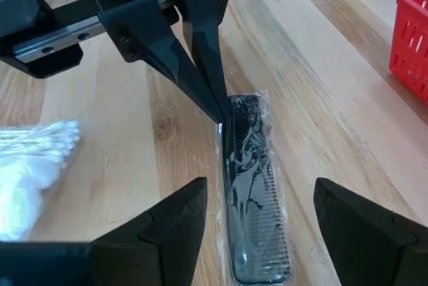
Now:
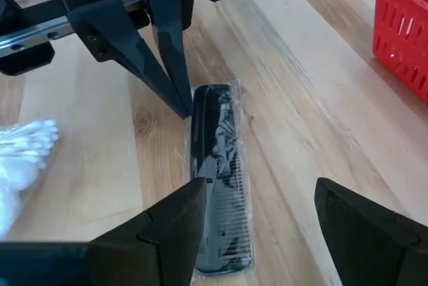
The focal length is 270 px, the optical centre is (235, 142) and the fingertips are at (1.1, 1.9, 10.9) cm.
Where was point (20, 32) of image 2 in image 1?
[51, 35]
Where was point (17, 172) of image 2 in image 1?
[41, 171]
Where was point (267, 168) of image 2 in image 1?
[287, 179]
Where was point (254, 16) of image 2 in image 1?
[271, 27]
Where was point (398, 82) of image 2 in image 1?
[414, 98]
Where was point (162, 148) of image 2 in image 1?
[181, 153]
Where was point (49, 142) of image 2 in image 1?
[71, 143]
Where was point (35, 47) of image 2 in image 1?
[64, 50]
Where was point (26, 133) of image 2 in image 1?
[50, 133]
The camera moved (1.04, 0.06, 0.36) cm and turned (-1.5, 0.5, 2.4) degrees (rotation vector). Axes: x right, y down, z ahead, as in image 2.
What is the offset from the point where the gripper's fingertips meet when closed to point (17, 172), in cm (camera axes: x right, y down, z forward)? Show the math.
Match in image 1: (41, 171)
Lens distortion: small
Without the rotation = (41, 171) rotated by (1.5, -0.5, -2.4) degrees = (39, 172)
Shift in x = 39 - 17 = 22 px
Pixels from centre = 39 - 235 = -196 px
Depth = (focal length * move right - pixels from centre * move ahead) / shift = (270 * 1.04 - (-196) * 0.36) / 22 = (280.8 - (-70.56)) / 22 = 351.36 / 22 = 16.0 cm
Right of the camera ≈ -13.1 cm
Down from the camera ≈ 1.8 cm
Offset = (right, down, depth) - fingertips = (-13.1, 1.8, 16.0) - (1.1, 1.9, 10.9) = (-14.2, -0.1, 5.1) cm
Would closing now pinch that exact spot? no
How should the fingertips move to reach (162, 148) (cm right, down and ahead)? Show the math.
Match in image 1: (181, 153)
Lens distortion: small
Without the rotation = (181, 153) rotated by (1.5, -0.5, -2.4) degrees = (179, 148)
Shift in x = 179 - 162 = 17 px
Pixels from centre = 179 - 235 = -56 px
Depth = (focal length * move right - pixels from centre * move ahead) / shift = (270 * 1.04 - (-56) * 0.36) / 17 = (280.8 - (-20.16)) / 17 = 300.96 / 17 = 17.7 cm
Right of the camera = (x - centre x) * depth / focal length = (162 - 235) * 17.7 / 270 = -4.8 cm
Down from the camera = (y - centre y) * depth / focal length = (148 - 142) * 17.7 / 270 = 0.4 cm
Offset = (right, down, depth) - fingertips = (-4.8, 0.4, 17.7) - (1.1, 1.9, 10.9) = (-5.9, -1.5, 6.8) cm
Would closing now pinch that exact spot? no
